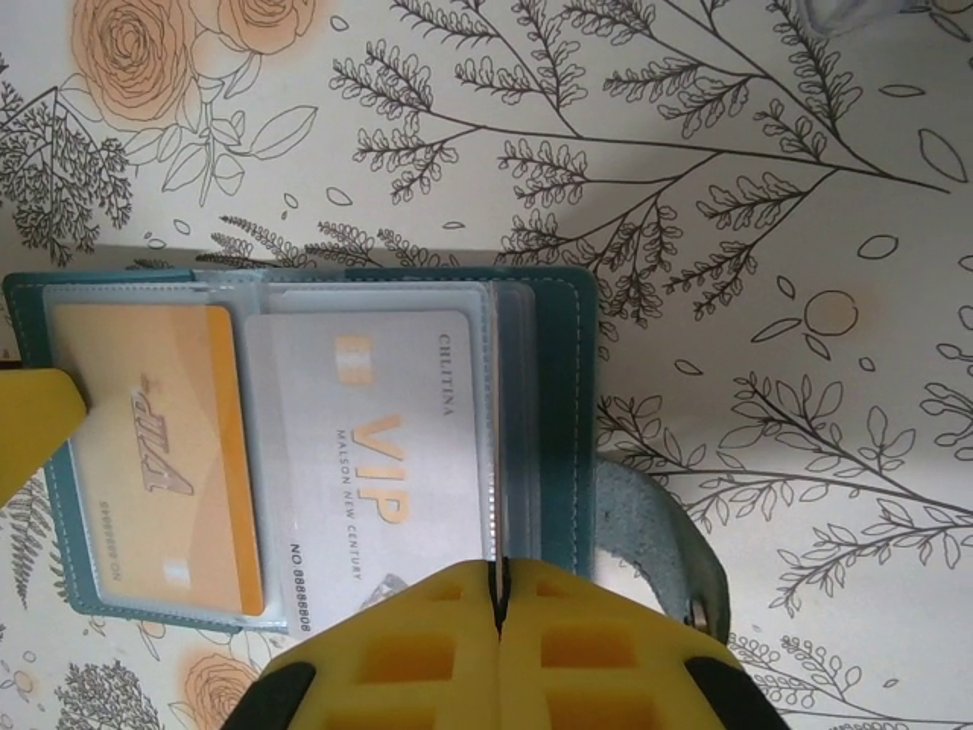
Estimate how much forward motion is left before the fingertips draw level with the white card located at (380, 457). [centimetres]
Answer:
4.4 cm
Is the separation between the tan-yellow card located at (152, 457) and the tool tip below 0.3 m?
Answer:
yep
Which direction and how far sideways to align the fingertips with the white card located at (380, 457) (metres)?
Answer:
0.026 m to the left
